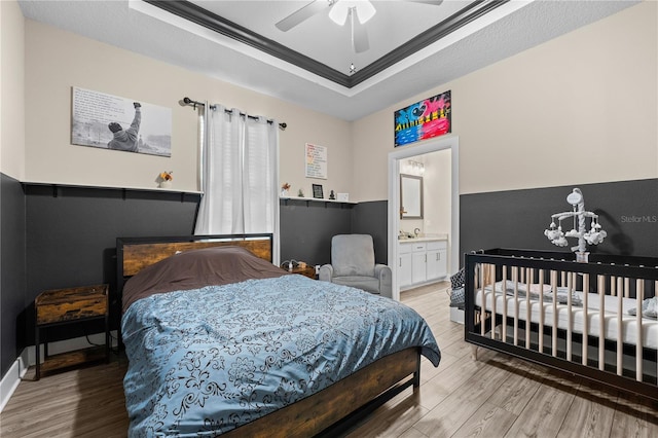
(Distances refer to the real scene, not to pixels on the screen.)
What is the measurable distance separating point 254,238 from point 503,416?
9.40 feet

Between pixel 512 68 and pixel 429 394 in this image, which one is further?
pixel 512 68

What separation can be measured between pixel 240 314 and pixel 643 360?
2586 mm

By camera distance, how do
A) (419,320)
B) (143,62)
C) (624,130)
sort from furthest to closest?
(143,62) > (624,130) > (419,320)

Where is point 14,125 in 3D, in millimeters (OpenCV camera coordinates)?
(-2378, -704, 2184)

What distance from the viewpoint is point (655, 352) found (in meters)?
1.84

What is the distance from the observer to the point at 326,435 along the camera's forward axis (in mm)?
1440

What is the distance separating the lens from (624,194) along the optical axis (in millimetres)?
2365

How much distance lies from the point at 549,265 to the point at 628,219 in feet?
3.19

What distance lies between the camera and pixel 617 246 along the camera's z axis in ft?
7.85

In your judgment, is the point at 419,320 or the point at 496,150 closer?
the point at 419,320

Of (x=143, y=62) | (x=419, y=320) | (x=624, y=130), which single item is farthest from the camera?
(x=143, y=62)

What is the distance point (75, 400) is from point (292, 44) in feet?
11.5

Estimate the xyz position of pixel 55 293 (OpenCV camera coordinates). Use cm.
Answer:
(-219, 60, 230)

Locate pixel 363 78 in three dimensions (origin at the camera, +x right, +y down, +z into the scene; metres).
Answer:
(0.43, -1.77, 3.63)

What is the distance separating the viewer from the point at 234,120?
3471 mm

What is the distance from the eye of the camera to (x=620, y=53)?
2377 mm

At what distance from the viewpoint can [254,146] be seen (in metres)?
3.65

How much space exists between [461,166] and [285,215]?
2.34 meters

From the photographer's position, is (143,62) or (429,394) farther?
(143,62)

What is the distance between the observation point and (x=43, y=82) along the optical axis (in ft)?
8.22

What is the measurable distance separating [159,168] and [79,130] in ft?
2.30

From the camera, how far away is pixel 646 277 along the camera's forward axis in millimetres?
1675
